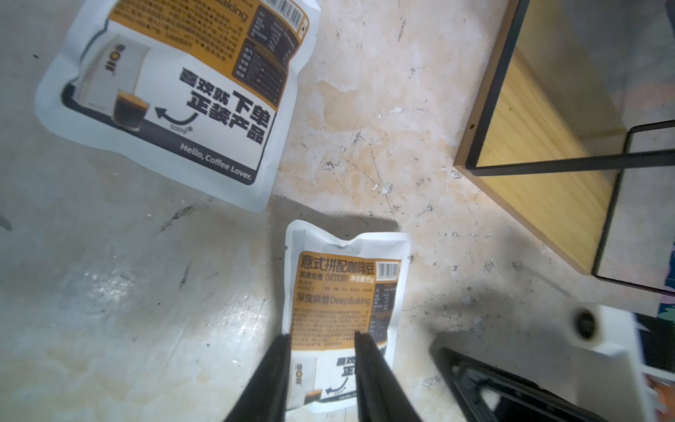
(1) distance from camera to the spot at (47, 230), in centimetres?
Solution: 10.5 cm.
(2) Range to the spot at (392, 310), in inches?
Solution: 6.8 in.
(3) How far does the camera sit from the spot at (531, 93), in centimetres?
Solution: 23.5 cm.
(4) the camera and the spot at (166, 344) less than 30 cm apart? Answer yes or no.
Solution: Yes.
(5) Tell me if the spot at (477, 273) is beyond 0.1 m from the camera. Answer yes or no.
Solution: Yes.
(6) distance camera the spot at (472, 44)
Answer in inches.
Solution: 8.2 in.
